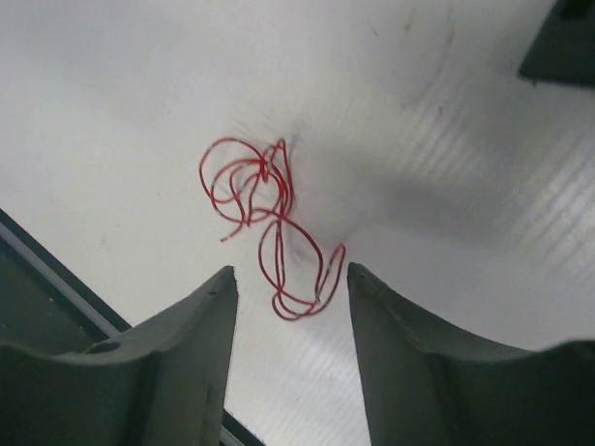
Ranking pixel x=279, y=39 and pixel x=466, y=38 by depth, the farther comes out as pixel x=279, y=39.
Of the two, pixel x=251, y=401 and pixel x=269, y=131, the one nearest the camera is pixel x=269, y=131.
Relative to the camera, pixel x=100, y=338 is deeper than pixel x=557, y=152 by 145 mm.
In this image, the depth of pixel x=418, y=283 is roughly 164 mm.
